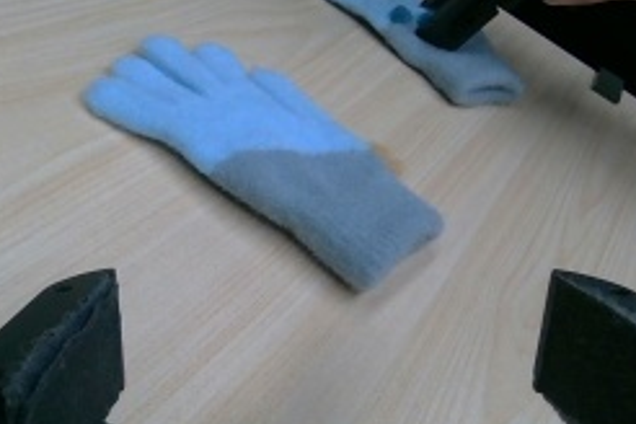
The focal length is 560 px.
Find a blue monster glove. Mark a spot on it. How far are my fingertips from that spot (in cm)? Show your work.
Where the fingertips would meet: pixel (329, 303), depth ≈ 11.4 cm
Blue monster glove: pixel (231, 115), depth ≈ 20.9 cm
Ahead = object depth − fingertip depth = 20.9 − 11.4 = 9.5 cm
Right of the fingertips ≈ -2.8 cm
Down from the fingertips ≈ -6.4 cm
Straight-line distance = √(ahead² + right² + down²) = √(9.5² + (-2.8)² + (-6.4)²) = 11.8 cm
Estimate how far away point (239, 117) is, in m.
0.209
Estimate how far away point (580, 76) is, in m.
0.395
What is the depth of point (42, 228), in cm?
16.1
